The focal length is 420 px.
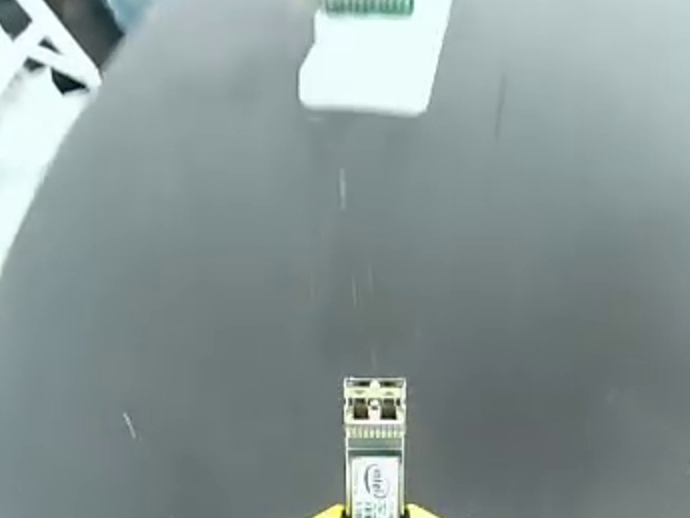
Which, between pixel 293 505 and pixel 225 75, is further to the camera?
pixel 225 75

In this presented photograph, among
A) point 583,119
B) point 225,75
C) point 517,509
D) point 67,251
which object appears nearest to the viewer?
point 517,509

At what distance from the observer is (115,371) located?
203 millimetres

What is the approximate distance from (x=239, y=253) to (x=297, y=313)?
0.158 ft

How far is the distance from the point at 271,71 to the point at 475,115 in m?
0.142

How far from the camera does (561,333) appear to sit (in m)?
0.173

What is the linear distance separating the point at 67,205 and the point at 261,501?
0.252 metres

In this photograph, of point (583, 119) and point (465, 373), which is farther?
point (583, 119)

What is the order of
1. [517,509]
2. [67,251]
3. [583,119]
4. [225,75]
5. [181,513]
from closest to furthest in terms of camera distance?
1. [517,509]
2. [181,513]
3. [583,119]
4. [67,251]
5. [225,75]

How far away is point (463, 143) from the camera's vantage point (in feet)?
0.732

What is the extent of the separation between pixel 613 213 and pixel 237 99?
24.2 centimetres

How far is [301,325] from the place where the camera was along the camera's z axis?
7.67 inches

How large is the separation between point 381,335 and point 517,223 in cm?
8.9

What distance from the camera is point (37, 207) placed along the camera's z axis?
10.88 inches

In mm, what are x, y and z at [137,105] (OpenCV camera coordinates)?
(-165, -132, 295)

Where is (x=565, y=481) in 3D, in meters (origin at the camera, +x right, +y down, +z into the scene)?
(0.096, 0.092, 0.145)

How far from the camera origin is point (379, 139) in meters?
0.232

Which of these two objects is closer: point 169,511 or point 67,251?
point 169,511

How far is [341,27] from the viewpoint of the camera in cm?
26.8

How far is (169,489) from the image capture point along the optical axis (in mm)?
172

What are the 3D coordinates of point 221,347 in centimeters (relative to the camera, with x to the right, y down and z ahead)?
(-6.1, 4.1, 19.7)

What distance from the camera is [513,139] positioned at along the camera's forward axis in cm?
22.0

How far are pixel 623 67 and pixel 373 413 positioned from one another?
0.302 metres
